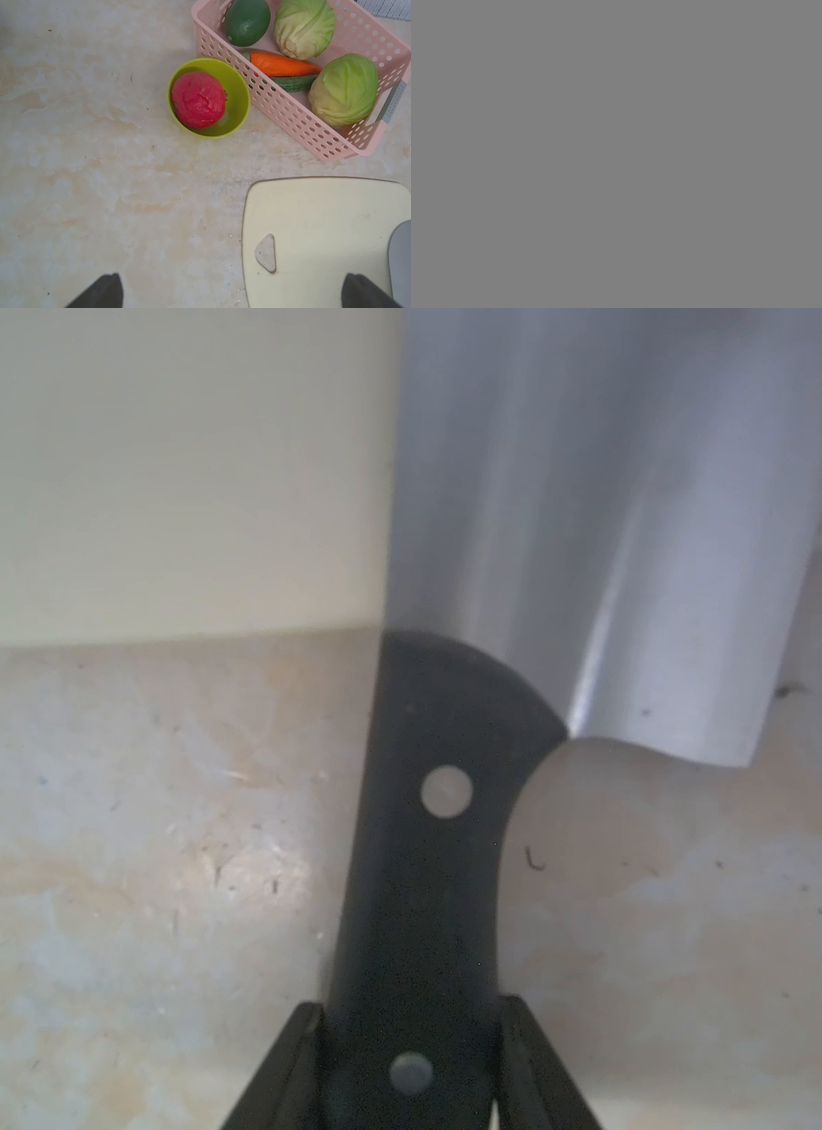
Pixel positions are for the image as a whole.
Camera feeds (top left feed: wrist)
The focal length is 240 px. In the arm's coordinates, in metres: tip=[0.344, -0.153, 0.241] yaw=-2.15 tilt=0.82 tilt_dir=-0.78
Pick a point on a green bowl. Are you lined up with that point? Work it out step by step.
Green bowl: pixel (237, 94)
Going straight down, the gripper lands at: (188, 248)
Error right in the image ≈ 0.059 m
Error up in the image ≈ 0.190 m
Image right, in the arm's axes = (cos(yaw), sin(yaw)) = (cos(-2.15), sin(-2.15)) = (-0.547, -0.837)
Image up, in the arm's axes = (-sin(yaw), cos(yaw)) = (0.837, -0.547)
Move = error right · image right + error up · image up = 0.059 · (-0.547, -0.837) + 0.190 · (0.837, -0.547) = (0.127, -0.153) m
New position = tip + move = (0.344, -0.153) + (0.127, -0.153) = (0.471, -0.306) m
Length of the move = √(0.127² + (-0.153)²) = 0.199 m
Lined up (within 0.02 m)? 0.199 ≥ 0.02, so no
